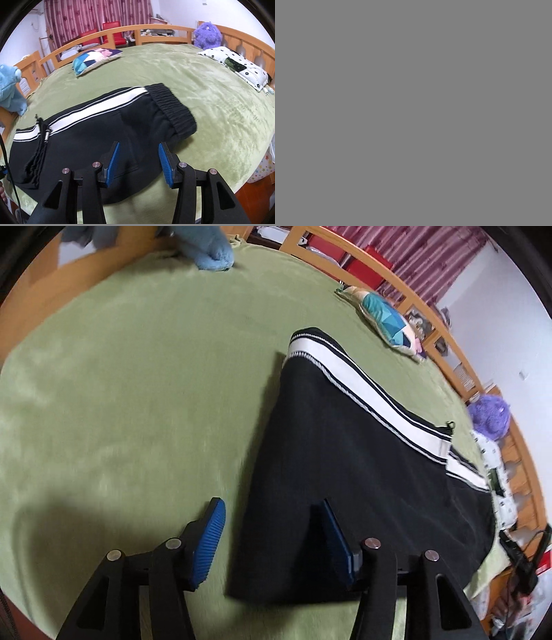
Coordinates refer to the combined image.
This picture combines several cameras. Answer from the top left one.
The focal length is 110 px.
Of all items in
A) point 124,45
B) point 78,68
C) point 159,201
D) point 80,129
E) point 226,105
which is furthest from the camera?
point 124,45

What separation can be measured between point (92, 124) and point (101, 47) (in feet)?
3.165

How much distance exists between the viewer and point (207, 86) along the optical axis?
1.096ft

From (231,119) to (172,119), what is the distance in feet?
0.683

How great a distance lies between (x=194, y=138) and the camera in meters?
0.201

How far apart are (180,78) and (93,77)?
16.39 inches

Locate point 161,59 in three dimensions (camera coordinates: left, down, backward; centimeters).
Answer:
(-13.4, -35.6, -57.4)

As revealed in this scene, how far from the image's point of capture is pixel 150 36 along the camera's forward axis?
2.878ft

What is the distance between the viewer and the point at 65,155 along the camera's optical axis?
18.6cm

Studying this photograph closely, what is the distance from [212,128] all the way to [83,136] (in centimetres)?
30.2

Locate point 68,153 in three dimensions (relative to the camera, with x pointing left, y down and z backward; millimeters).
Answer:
(161, 81, -190)

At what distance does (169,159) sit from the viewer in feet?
0.279

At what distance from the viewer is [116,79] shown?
1.399 ft

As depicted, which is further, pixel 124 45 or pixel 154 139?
pixel 124 45

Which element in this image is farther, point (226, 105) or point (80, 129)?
point (226, 105)

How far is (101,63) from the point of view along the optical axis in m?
0.591

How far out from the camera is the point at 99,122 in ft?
0.750
